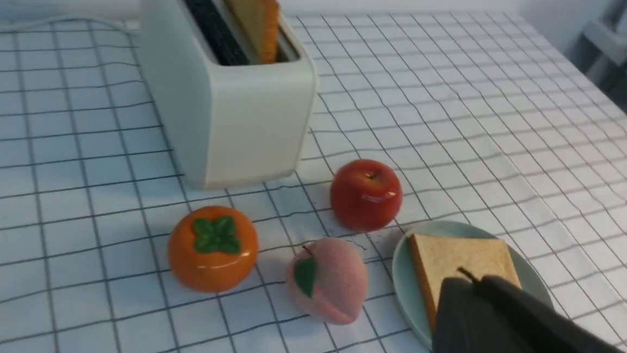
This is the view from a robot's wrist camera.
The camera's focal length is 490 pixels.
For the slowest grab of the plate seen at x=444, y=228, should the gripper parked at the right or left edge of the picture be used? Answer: left
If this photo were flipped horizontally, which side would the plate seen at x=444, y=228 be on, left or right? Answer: left
